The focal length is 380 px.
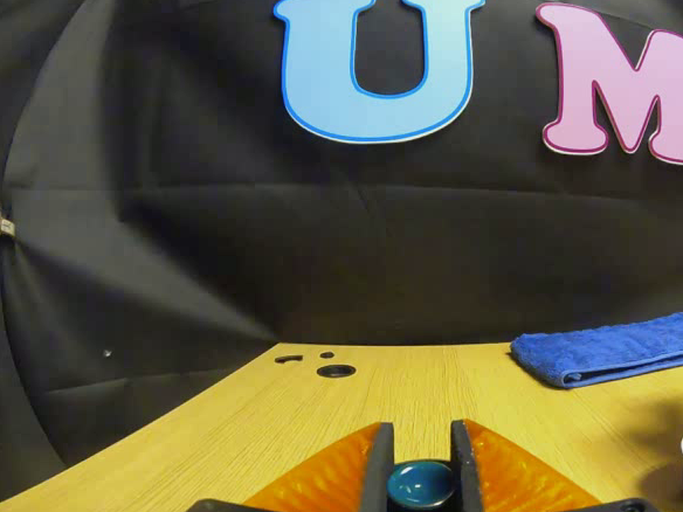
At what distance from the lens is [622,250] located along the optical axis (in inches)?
20.03

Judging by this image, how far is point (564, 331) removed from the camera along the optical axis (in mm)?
559

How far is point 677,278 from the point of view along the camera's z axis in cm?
49.7

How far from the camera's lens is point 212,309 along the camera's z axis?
2.037 ft

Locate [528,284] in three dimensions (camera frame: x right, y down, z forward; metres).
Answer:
(0.304, 0.056, 0.552)

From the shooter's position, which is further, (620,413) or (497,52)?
(497,52)

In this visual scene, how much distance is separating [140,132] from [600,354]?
0.81 meters

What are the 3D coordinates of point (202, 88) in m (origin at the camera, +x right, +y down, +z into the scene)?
(-0.242, -0.302, 0.523)

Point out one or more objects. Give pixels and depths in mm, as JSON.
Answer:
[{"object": "dark teal teacup lid", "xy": [421, 486], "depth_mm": 98}, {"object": "folded blue towel", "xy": [616, 347], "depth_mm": 402}, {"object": "wooden table", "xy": [331, 422], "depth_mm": 339}]

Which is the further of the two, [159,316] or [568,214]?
[159,316]

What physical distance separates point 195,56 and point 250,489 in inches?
26.04

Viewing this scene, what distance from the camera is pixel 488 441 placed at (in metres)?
0.11

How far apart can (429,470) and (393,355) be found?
18.84 inches

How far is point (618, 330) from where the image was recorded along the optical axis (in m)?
0.48

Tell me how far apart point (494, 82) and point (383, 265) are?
373 millimetres

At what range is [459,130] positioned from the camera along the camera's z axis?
19.83 inches

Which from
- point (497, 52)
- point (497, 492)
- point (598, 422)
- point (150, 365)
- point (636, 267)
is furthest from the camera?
point (150, 365)

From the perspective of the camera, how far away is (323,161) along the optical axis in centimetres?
54.2
